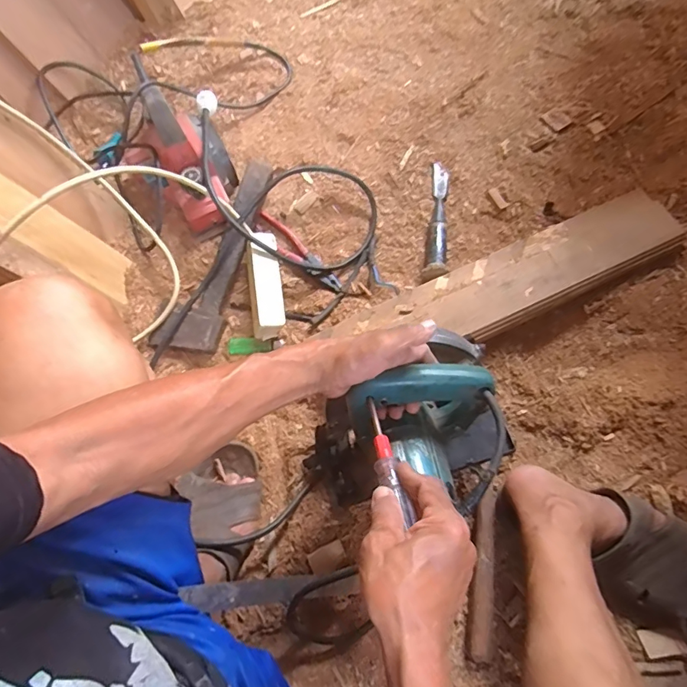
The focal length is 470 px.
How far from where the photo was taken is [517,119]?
889 millimetres

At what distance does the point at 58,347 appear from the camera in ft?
1.309

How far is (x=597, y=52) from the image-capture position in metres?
0.986

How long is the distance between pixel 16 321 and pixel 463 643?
0.623 m

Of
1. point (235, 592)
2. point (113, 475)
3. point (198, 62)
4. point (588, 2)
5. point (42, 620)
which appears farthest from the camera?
point (588, 2)

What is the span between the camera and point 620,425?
2.240 feet

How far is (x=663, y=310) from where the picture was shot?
73.3 cm

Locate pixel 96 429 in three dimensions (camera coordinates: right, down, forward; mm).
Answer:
(-184, 64, 348)

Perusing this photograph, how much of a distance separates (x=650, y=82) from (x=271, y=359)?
968 millimetres

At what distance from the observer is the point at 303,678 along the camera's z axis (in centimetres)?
60.2

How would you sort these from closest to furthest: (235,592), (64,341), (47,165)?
(64,341) < (235,592) < (47,165)

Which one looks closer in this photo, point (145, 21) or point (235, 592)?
point (235, 592)

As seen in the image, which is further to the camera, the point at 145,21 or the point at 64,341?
the point at 145,21

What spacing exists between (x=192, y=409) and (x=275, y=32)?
35.51 inches

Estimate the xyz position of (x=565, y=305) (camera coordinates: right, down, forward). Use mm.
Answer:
(357, -61, 754)

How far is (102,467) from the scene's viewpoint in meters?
0.350

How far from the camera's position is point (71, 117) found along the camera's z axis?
35.04 inches

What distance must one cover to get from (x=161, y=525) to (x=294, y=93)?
81.3 centimetres

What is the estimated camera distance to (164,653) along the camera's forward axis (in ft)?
1.196

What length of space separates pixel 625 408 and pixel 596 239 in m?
0.265

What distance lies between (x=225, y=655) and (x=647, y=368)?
68.9 centimetres

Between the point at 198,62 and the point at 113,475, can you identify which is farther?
the point at 198,62

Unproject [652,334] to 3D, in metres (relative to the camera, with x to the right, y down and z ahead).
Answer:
(0.485, -0.013, 0.735)
